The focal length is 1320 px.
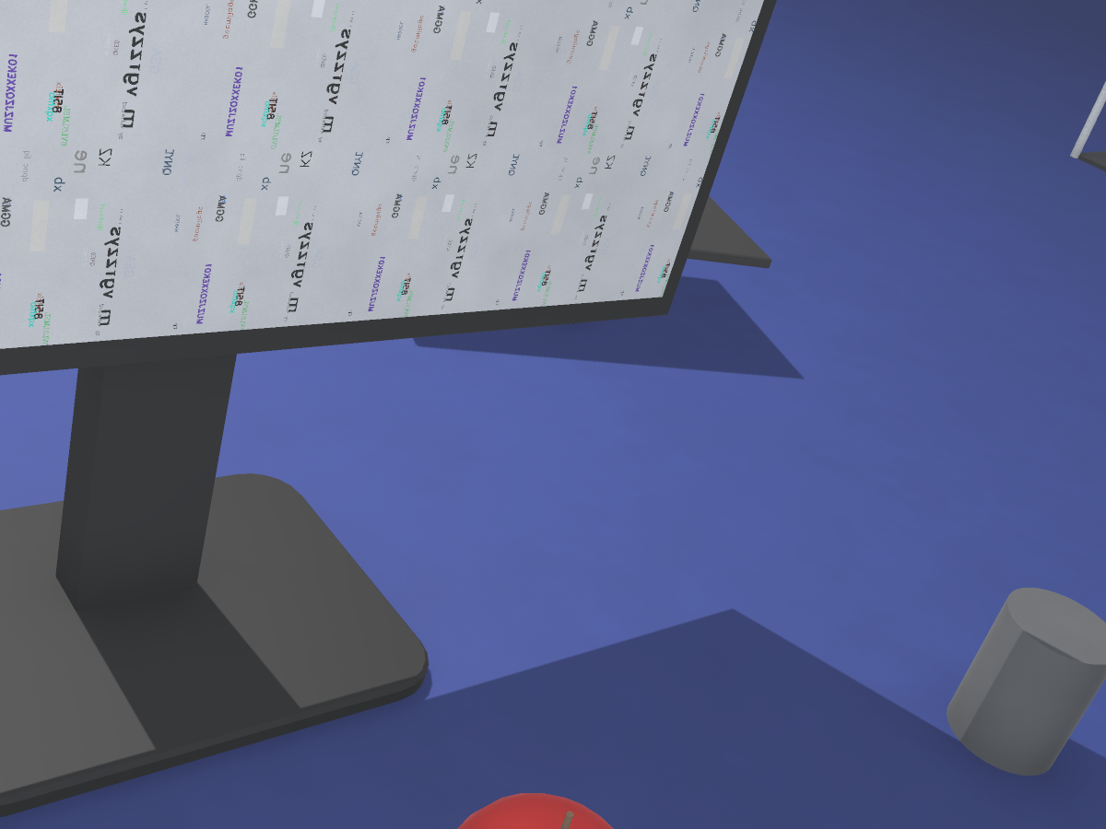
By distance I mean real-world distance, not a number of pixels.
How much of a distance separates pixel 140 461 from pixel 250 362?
26.7 centimetres

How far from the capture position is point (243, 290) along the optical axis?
1.695 ft

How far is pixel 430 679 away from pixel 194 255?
0.742 ft

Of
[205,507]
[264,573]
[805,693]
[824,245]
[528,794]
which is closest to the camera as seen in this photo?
[528,794]

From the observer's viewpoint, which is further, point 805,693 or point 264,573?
point 805,693

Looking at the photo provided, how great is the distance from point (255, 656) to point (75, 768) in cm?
9.7

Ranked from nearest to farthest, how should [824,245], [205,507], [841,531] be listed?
1. [205,507]
2. [841,531]
3. [824,245]

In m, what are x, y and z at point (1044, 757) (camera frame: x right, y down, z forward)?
(0.245, 0.171, 0.659)

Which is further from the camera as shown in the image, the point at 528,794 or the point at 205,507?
the point at 205,507

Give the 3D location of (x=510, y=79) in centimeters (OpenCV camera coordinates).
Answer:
(-1.7, -13.6, 53.8)

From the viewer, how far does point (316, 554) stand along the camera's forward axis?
2.119 ft

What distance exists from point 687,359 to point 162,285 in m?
0.545

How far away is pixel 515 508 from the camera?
747mm

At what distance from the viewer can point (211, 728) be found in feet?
1.745

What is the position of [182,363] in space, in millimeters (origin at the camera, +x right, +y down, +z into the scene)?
(-148, -21, 531)

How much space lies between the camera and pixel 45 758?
1.630 feet

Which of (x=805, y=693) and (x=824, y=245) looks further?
(x=824, y=245)

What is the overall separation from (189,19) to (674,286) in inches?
11.90

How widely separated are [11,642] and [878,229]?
1.053 metres

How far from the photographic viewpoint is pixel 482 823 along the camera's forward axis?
45.9 centimetres

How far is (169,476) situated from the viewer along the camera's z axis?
0.558 meters

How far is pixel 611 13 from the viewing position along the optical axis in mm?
551

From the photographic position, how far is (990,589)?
0.811m
